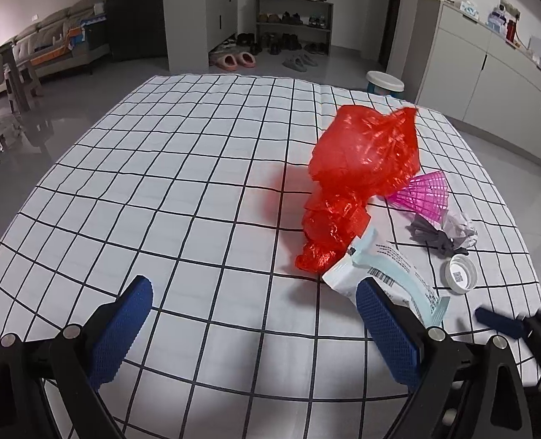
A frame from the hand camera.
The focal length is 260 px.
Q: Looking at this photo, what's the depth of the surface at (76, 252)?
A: 19.2cm.
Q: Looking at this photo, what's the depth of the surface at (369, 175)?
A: 17.8cm.
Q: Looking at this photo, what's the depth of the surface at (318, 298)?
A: 19.0cm.
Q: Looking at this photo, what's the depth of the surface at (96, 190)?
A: 24.5cm.
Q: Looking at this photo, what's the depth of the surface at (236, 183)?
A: 26.4cm.
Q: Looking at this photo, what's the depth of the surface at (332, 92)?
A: 44.6cm.
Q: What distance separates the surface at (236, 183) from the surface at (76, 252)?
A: 17.7cm.
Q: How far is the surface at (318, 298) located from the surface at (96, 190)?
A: 25.7cm.
